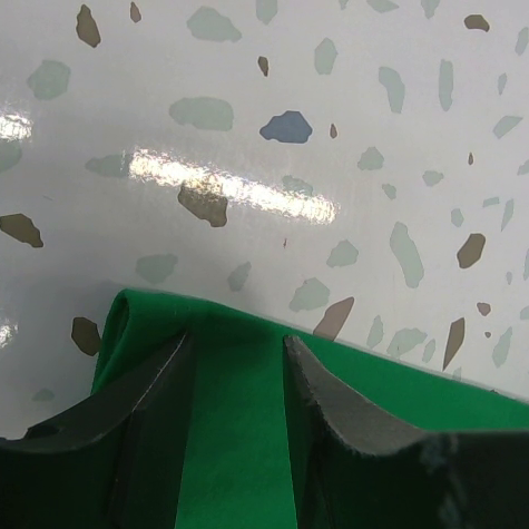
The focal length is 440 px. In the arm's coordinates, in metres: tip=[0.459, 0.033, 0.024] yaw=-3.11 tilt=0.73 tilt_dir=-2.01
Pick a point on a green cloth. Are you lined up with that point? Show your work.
Green cloth: pixel (235, 490)
Going straight down, the gripper lands at: (228, 334)
Error right in the picture ≈ 0.004 m
Error up in the picture ≈ -0.070 m
Picture right, in the arm's axes = (cos(yaw), sin(yaw)) = (cos(-3.11), sin(-3.11)) = (-1.000, -0.032)
Picture up, in the arm's axes = (-sin(yaw), cos(yaw)) = (0.032, -1.000)
Move = error right × picture right + error up × picture up = 0.004 × (-1.000, -0.032) + (-0.070) × (0.032, -1.000) = (-0.006, 0.070) m
New position = tip + move = (0.459, 0.033) + (-0.006, 0.070) = (0.453, 0.103) m
Distance to move = √((-0.006)² + 0.070²) = 0.070 m
Lined up (within 0.02 m)? 0.070 ≥ 0.02, so no
